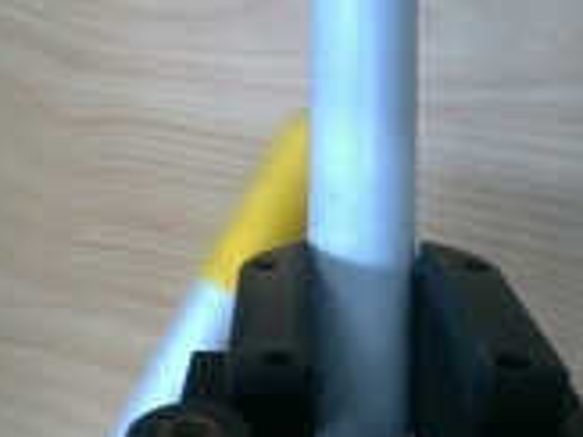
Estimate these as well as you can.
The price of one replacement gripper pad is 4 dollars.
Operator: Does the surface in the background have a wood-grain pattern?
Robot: Yes, the surface has a visible wood-grain pattern.
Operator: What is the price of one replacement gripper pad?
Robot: 4 dollars.
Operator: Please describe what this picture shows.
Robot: A black gripper holds a pale, cylindrical object above a light wood-grain surface, on which a blurred white and yellow stick-like object lies.
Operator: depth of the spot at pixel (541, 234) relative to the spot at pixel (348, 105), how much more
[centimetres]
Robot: 6.7cm
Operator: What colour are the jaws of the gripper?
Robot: Black.
